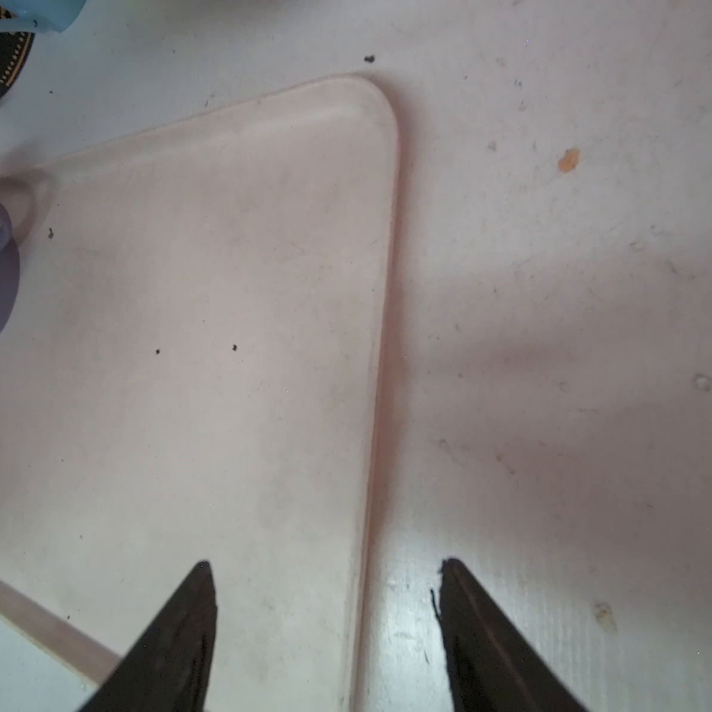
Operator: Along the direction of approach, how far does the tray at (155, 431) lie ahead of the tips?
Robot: 4.3 in.
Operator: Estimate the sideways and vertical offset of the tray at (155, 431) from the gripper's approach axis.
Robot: Left 3.3 in, down 1.6 in.
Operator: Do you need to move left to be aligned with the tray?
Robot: Yep.
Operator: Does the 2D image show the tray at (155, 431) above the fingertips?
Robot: Yep.
